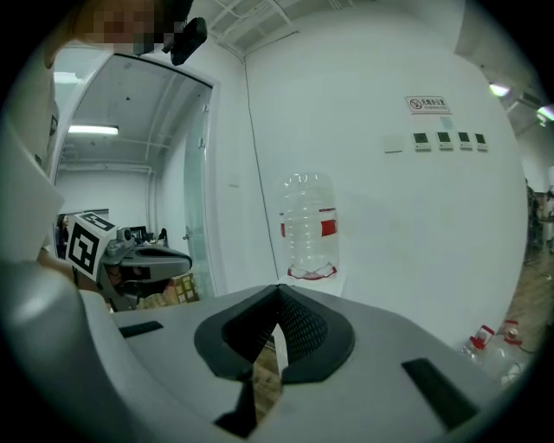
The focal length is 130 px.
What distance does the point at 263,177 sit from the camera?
0.873 meters

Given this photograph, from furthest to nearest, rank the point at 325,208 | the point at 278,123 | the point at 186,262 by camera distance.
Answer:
the point at 278,123
the point at 325,208
the point at 186,262

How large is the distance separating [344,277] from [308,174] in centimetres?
51.8

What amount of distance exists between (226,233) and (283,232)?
20.66 inches

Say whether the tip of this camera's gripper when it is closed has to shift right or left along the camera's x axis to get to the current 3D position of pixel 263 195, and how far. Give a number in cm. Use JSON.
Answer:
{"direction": "left", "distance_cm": 8.8}

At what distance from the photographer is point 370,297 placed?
552mm

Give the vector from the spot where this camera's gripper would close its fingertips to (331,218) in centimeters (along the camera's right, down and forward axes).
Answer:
(21.3, -6.5, 37.4)

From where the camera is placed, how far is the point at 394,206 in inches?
19.06

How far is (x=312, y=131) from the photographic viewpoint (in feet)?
2.169

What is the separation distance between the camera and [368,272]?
0.564 m

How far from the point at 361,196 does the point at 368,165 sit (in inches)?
6.24

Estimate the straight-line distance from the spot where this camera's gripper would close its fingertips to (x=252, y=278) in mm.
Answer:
1022

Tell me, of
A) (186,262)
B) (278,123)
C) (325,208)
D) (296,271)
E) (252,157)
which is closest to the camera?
(186,262)

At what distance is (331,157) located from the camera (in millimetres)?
625

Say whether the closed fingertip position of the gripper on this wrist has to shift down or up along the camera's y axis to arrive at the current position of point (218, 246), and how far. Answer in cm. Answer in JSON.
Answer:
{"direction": "down", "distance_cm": 11.7}

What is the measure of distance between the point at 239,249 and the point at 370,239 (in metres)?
0.869

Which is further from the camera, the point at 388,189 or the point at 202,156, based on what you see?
the point at 202,156

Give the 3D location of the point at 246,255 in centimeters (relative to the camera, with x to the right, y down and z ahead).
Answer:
(-25.2, 27.7, 102.9)

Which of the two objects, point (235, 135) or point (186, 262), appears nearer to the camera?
point (186, 262)

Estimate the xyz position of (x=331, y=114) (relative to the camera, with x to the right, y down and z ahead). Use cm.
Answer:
(30.9, -60.6, 58.7)

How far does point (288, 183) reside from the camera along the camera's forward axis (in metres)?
0.518

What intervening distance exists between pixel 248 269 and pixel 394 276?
0.983 meters

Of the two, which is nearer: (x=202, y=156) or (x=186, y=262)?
(x=186, y=262)

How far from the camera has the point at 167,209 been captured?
2569mm

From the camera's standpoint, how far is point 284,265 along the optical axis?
0.836 m

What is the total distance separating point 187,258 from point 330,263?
528mm

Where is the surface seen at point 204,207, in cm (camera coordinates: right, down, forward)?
(-48.4, -9.6, 80.5)
